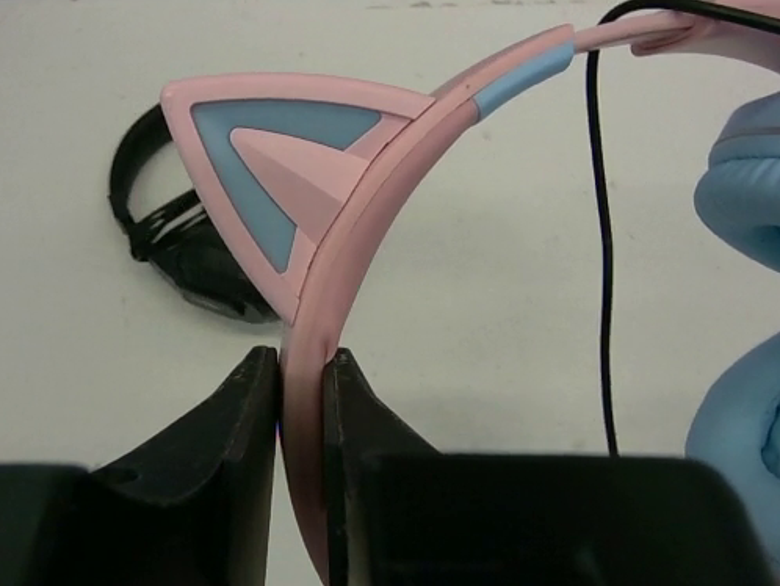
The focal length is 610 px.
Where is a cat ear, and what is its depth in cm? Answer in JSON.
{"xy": [276, 148], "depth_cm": 12.2}
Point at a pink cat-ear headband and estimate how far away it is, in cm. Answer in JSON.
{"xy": [304, 163], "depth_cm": 12.1}
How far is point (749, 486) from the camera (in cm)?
17.3
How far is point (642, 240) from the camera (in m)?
0.473
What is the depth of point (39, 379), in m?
0.450
